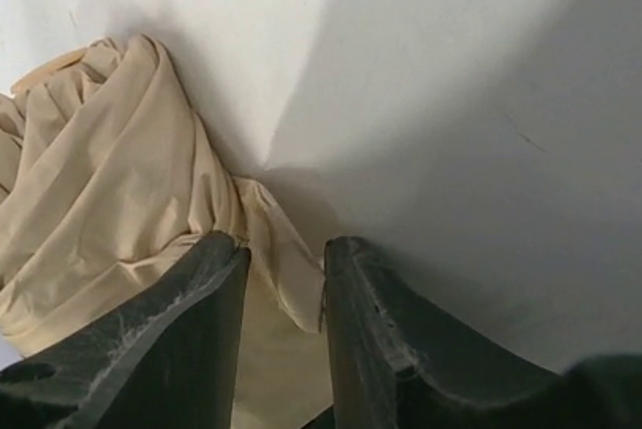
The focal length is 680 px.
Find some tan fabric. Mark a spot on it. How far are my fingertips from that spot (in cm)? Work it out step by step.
Where the fingertips would meet: at (285, 252), depth ≈ 14.9 cm
Tan fabric: at (76, 186), depth ≈ 15.0 cm
Forward = object depth − fingertip depth = 15.0 − 14.9 = 0.1 cm
Right of the fingertips ≈ -4.6 cm
Down from the fingertips ≈ -1.4 cm
Total distance = √(forward² + right² + down²) = √(0.1² + (-4.6)² + (-1.4)²) = 4.8 cm
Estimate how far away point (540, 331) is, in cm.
11.7
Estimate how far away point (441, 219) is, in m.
0.122
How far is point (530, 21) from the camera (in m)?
0.087
